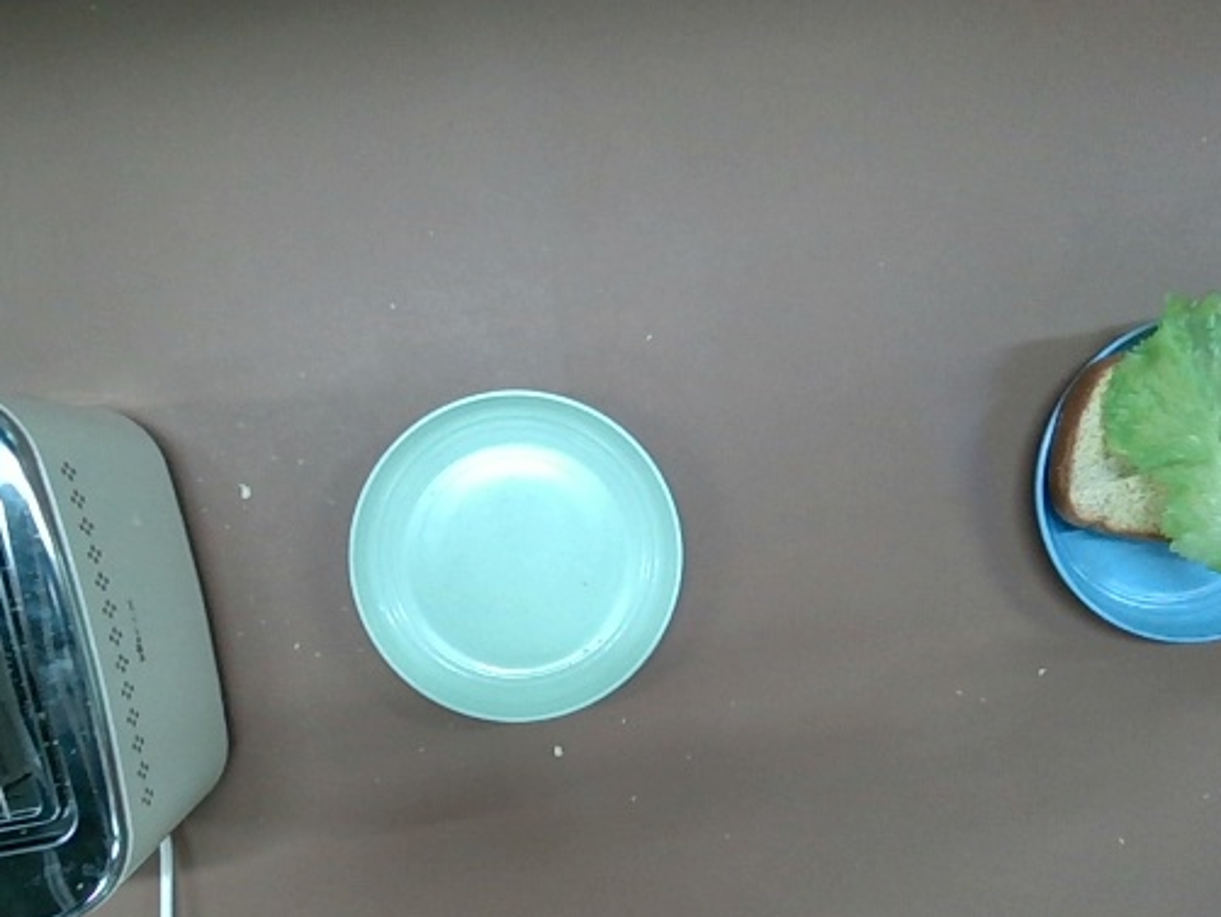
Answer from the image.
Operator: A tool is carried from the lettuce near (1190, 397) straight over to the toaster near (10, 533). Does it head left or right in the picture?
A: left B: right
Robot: A
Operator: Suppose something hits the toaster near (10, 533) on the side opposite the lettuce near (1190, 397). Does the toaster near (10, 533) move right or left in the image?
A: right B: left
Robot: A
